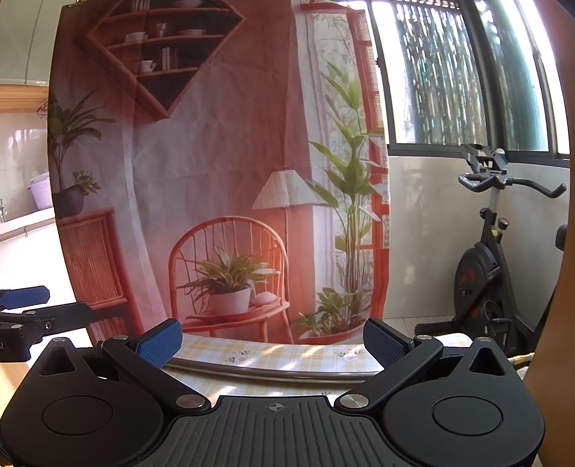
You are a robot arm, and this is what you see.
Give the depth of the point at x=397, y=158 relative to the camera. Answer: Roughly 143.6 centimetres from the viewpoint.
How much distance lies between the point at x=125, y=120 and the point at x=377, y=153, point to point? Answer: Looks like 93.2 centimetres.
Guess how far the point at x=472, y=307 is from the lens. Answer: Somewhere near 113.0 centimetres.
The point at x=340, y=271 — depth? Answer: 109.8 centimetres, roughly.
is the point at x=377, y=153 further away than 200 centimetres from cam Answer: no
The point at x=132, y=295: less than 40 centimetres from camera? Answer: no
